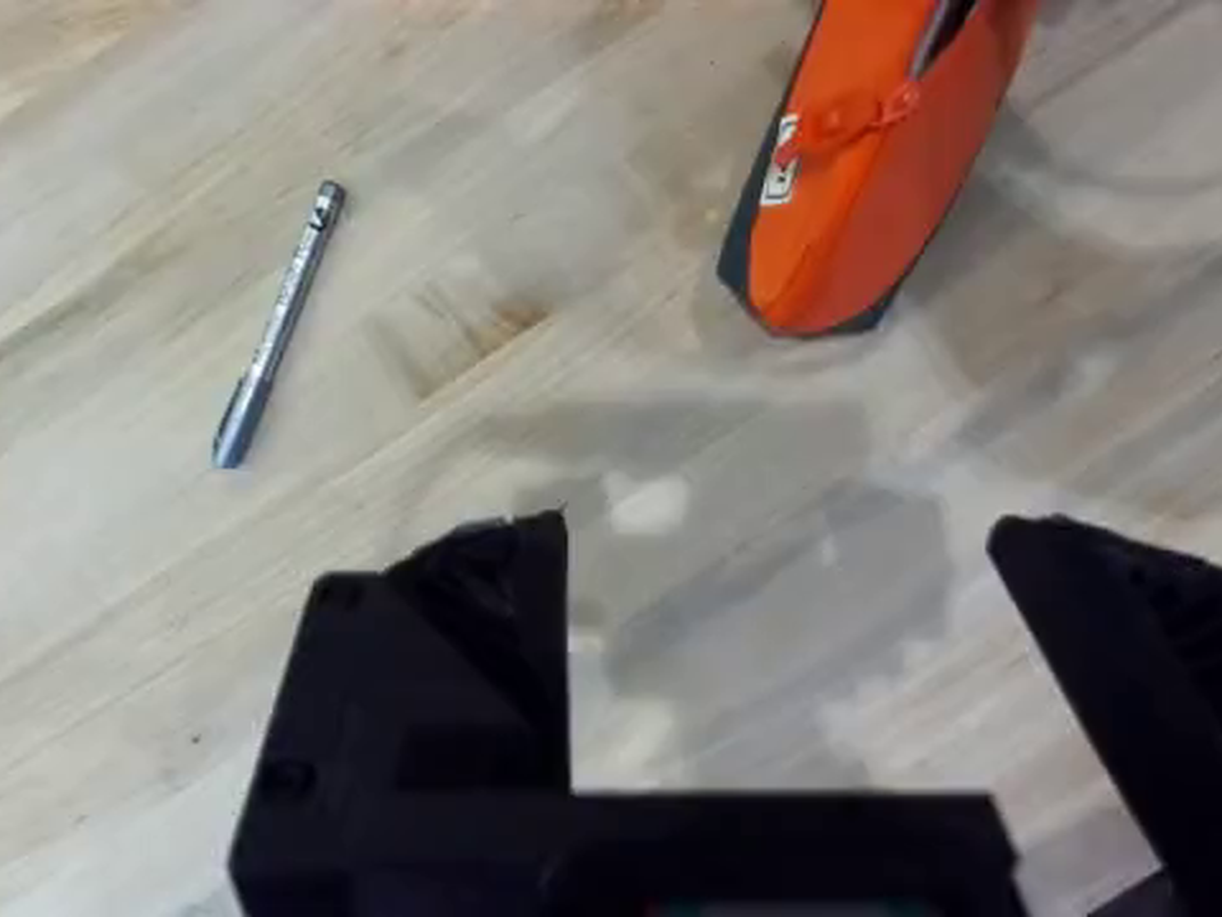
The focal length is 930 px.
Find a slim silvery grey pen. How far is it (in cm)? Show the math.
Location: (281, 324)
Edge pixels: (222, 466), (336, 182)
Size in pixels = sqrt((336 - 222)^2 + (466 - 182)^2) = 306 px
True size ≈ 14.3 cm
Depth = focal length * true size / size in pixels = 930 * 14.3 / 306 = 43.5 cm
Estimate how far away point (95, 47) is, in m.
0.45
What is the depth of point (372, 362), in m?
0.44
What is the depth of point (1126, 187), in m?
0.42
